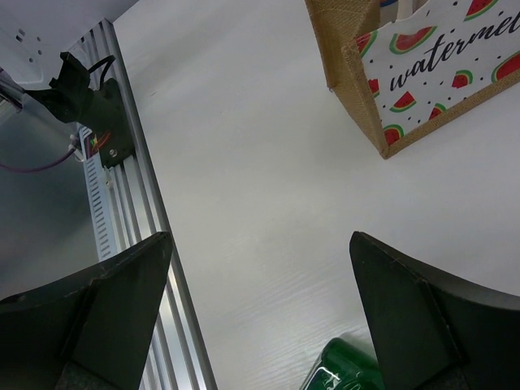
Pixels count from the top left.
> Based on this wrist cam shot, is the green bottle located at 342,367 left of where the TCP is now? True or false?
False
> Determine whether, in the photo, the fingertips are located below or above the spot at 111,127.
Below
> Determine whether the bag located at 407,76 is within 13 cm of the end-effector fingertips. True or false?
False
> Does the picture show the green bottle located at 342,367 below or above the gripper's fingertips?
Below
